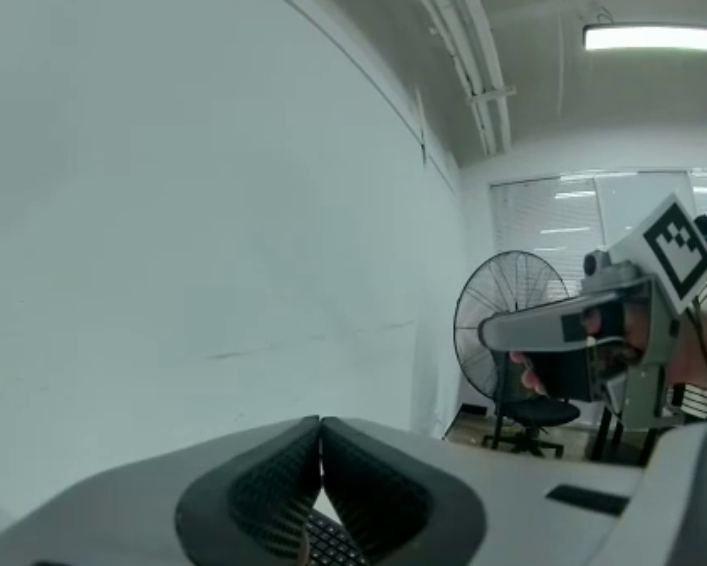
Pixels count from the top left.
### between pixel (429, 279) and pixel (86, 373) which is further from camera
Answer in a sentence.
Comparing pixel (86, 373) and pixel (429, 279), the more distant object is pixel (429, 279).

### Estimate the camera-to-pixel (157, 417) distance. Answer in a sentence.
Pixel (157, 417) has a depth from the camera of 11.2 inches.

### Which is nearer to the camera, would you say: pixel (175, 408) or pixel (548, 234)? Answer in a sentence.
Of the two, pixel (175, 408) and pixel (548, 234), the one nearest the camera is pixel (175, 408).

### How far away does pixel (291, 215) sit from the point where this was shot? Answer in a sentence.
The depth of pixel (291, 215) is 21.1 inches.

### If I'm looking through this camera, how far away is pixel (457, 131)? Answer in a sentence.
From where the picture was taken, pixel (457, 131) is about 90.4 inches away.

